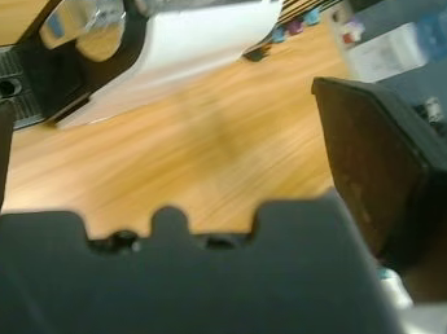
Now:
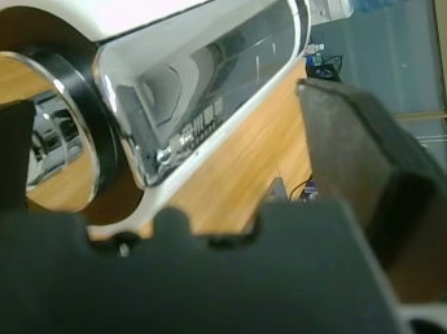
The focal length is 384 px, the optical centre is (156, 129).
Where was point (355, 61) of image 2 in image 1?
[437, 107]
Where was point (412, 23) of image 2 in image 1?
out of view
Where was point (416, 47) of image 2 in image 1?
out of view
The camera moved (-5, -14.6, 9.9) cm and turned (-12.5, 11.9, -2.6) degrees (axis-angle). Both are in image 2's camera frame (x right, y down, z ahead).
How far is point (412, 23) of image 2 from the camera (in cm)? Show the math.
Match in image 1: out of view, so can't triangulate
Estimated depth: about 231.9 cm
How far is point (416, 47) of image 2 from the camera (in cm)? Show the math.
Match in image 1: out of view, so can't triangulate
Estimated depth: about 236.2 cm
